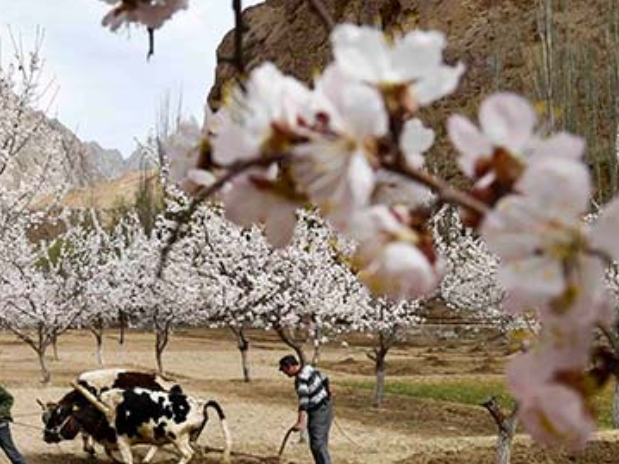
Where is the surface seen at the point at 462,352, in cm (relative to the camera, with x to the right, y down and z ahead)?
(441, 362, 2736)

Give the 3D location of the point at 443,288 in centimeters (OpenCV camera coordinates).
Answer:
(364, 165, 2598)

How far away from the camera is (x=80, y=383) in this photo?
960cm

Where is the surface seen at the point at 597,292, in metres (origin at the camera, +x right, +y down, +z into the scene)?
(0.19, 0.04, 0.65)

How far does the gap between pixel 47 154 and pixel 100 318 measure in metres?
11.2

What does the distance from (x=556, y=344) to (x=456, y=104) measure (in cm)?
4944

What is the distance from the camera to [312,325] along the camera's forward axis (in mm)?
14110

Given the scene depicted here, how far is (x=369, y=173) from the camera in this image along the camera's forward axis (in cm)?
67

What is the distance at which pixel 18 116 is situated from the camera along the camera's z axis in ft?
34.6

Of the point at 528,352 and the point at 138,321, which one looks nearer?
the point at 528,352

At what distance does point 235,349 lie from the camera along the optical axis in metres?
30.1

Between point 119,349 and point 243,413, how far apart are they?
15.4 m

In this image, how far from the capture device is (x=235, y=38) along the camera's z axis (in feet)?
3.53

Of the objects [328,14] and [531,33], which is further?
[531,33]

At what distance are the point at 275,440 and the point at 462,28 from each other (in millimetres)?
39119

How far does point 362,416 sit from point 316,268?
3790 mm

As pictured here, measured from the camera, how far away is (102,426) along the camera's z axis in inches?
374

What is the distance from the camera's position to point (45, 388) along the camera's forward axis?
17486 millimetres

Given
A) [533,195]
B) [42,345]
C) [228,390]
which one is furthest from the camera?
[42,345]

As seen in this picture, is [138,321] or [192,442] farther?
[138,321]

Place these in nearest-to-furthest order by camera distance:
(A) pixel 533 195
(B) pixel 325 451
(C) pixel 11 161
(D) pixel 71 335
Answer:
(A) pixel 533 195, (B) pixel 325 451, (C) pixel 11 161, (D) pixel 71 335

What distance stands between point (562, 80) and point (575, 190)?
3729 centimetres

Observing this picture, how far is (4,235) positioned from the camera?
430 inches
